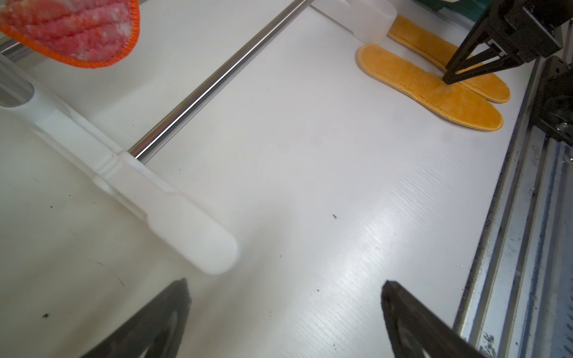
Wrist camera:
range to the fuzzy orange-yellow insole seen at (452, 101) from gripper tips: 14.1 in
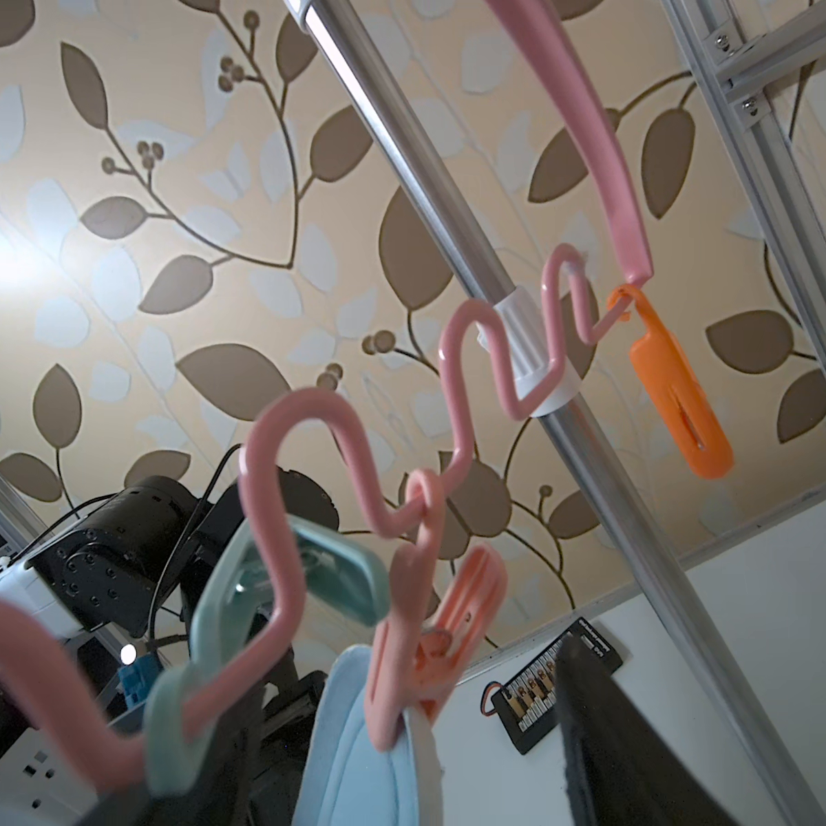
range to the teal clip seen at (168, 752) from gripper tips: 1.8 in
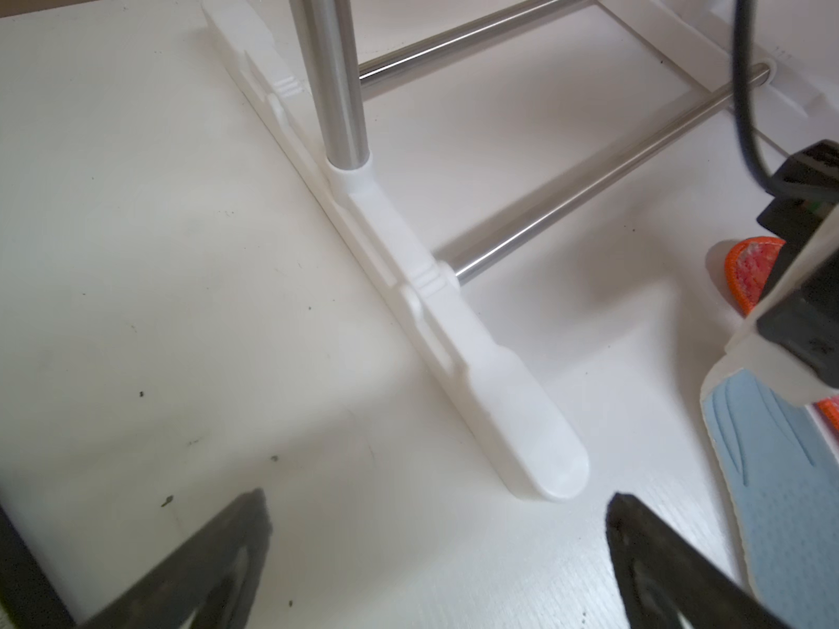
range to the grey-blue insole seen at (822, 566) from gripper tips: 9.4 in
